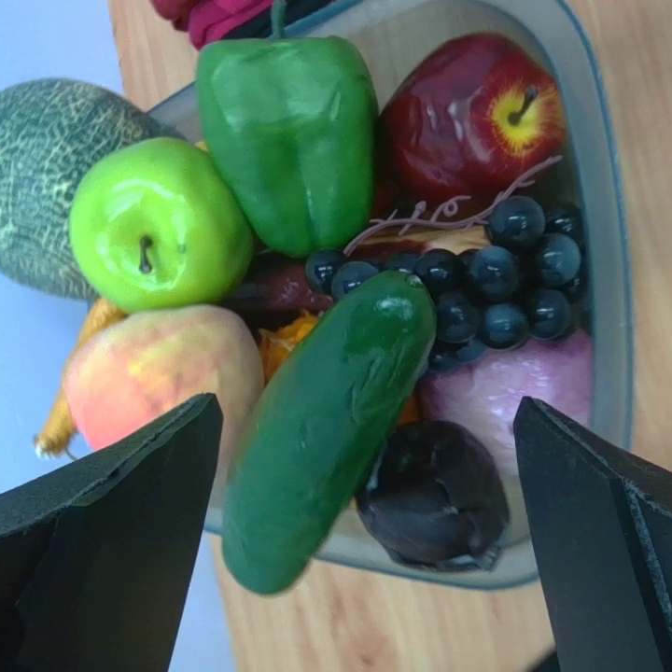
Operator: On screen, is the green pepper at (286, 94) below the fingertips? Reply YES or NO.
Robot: NO.
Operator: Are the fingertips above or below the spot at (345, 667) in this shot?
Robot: The fingertips appear above the spot at (345, 667) in the shot.
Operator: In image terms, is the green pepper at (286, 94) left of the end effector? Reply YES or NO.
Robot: YES
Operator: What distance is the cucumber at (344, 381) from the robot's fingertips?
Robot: About 28 millimetres straight-line.
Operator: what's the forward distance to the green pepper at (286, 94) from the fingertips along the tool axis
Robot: Roughly 135 millimetres.
